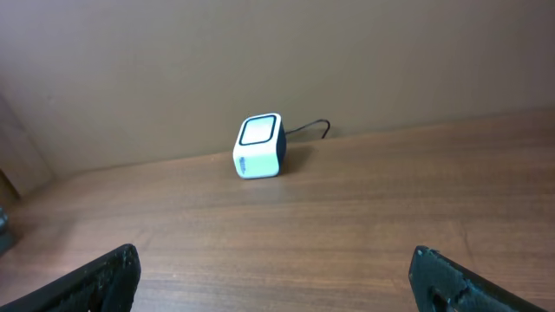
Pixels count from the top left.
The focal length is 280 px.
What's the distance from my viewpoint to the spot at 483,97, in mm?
Looks like 520 mm.
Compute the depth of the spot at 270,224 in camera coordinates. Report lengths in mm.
About 411 mm from the camera.
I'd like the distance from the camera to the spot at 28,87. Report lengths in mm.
Roughly 783 mm from the viewpoint.
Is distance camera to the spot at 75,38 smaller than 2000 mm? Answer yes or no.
Yes
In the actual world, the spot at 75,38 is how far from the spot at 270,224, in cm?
It's about 66.2 cm.
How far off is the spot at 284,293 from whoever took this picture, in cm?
30.1 cm from the camera.
